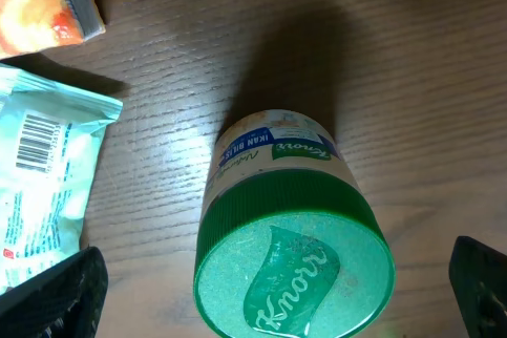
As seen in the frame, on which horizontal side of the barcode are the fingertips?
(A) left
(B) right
(B) right
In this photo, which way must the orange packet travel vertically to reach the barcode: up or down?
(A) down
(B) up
(A) down
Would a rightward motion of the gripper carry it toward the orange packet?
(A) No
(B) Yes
(A) No
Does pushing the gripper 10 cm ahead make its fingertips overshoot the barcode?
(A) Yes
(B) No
(A) Yes
